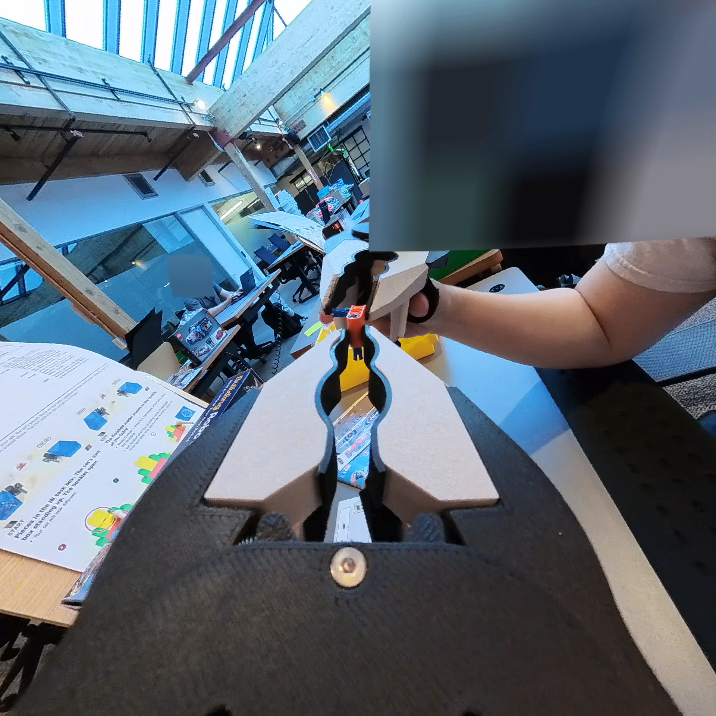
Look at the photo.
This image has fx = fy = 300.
[request] Which of these is closer to the viewer: the spot at (236, 448) or the grey table at pixel (488, 387)?
[reply] spot at (236, 448)
[request] Estimate depth: the spot at (518, 282). Use inches. Just the number.
[reply] 26.7
[request] Need depth of the spot at (73, 251) from the camera. Use inches. Just the number.
[reply] 158.8
[request] Quick one: depth of the printed instruction sheet at pixel (77, 445) in inches? Just the number.
[reply] 16.0
[request] how far away is the spot at (656, 319) from the camera in this shot
Use inches. Just the number.
[reply] 12.2
[request] How much is the distance from the grey table at pixel (488, 387) to the printed instruction sheet at pixel (77, 445) in inches? Just the number.
[reply] 23.8
[request] What is the Euclidean distance between the spot at (73, 251) and the spot at (33, 186) in inches? Just the number.
[reply] 32.3
